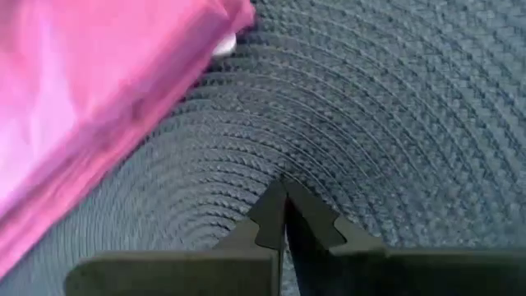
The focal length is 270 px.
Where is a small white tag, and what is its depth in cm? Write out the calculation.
Pixel: (225, 48)
Opposite edges: (216, 56), (235, 37)
Size in pixels = sqrt((235 - 216)^2 + (56 - 37)^2) = 27 px
Actual size ≈ 1.1 cm
Depth = focal length * actual size / size in pixels = 270 * 1.1 / 27 = 11.0 cm
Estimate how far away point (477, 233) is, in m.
0.090
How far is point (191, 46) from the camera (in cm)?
11.0
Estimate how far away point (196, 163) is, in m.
0.119
